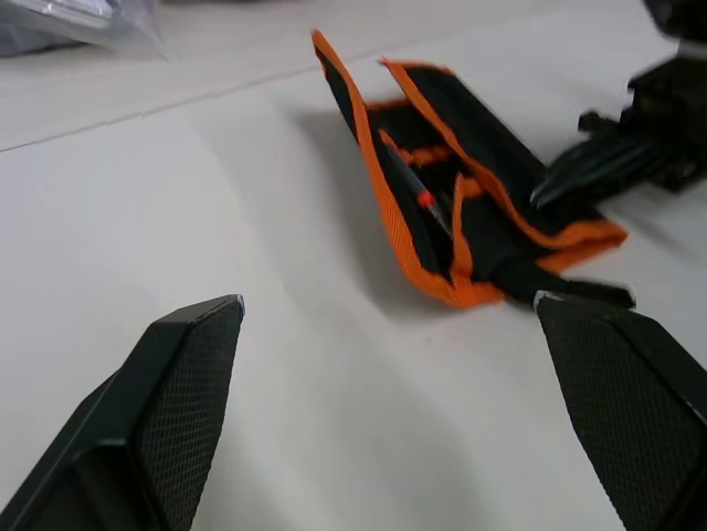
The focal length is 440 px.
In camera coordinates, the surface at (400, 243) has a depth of 17.5 cm.
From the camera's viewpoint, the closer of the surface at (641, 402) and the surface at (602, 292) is the surface at (641, 402).
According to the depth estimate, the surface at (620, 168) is 21.3 cm from the camera.
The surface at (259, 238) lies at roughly 20.2 cm from the camera.
